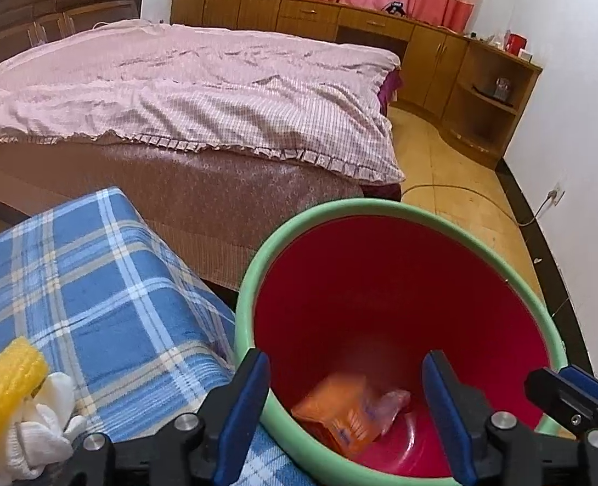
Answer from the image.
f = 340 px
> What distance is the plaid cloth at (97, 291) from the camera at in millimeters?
I'd estimate 222 millimeters.
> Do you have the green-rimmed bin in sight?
Yes.
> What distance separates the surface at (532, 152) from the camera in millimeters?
About 1478 millimeters from the camera.
